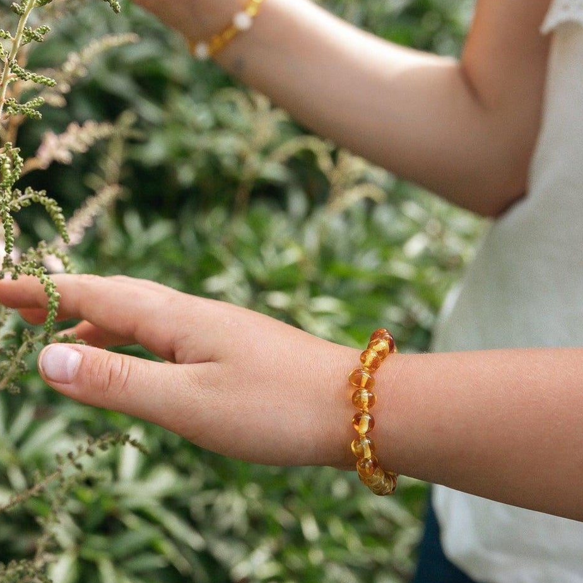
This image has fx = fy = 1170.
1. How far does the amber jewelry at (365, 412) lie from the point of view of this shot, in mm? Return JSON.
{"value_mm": 454}
